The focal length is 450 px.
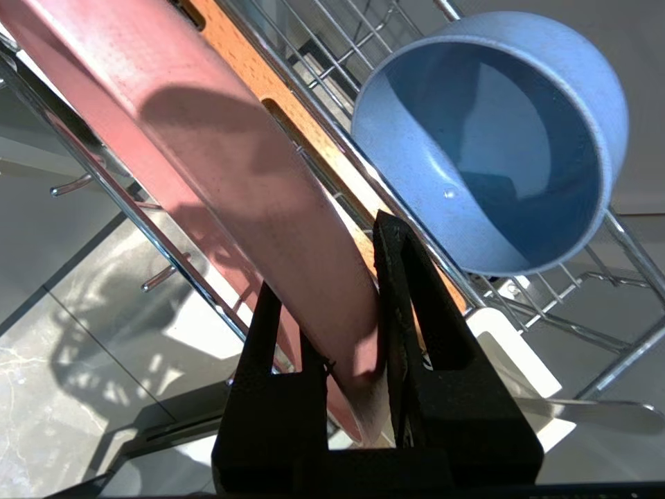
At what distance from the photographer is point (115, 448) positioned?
819 millimetres

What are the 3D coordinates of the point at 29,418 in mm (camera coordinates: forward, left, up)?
(803, 567, -317)

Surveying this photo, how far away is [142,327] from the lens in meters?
0.83

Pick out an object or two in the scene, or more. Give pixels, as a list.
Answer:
- pale-blue bowl (490, 139)
- pull-out dish rack (642, 278)
- pink plate (226, 159)
- white cutlery cup (519, 353)
- silver utensil handle (600, 414)

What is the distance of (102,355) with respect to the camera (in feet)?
2.70

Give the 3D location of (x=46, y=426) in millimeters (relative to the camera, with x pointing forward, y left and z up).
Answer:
(806, 535, -331)

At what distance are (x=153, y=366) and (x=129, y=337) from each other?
0.232 ft

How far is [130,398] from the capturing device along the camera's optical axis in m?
0.82

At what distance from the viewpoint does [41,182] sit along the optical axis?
46.8 cm

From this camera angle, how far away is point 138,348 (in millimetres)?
831

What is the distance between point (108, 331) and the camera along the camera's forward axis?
0.83 meters

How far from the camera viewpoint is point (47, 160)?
44.1cm

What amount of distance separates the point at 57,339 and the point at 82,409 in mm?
140
